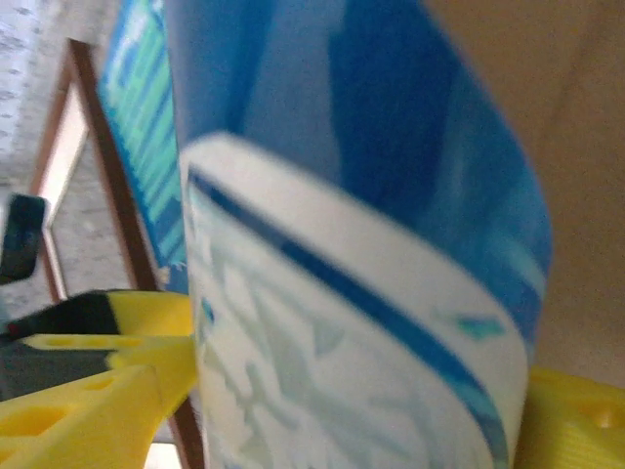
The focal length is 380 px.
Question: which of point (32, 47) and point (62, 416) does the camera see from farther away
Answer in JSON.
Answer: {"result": "point (32, 47)"}

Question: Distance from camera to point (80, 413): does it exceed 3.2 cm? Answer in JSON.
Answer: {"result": true}

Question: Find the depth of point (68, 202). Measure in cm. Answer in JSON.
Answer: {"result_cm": 47.4}

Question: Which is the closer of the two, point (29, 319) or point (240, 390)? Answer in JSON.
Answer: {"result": "point (240, 390)"}

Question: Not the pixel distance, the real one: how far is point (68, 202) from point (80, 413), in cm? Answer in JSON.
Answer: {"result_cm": 49.1}

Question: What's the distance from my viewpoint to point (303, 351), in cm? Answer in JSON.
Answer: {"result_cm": 5.6}

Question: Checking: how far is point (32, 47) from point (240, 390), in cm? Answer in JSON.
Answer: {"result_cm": 61.9}

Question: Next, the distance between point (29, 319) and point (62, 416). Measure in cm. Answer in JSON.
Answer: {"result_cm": 14.6}

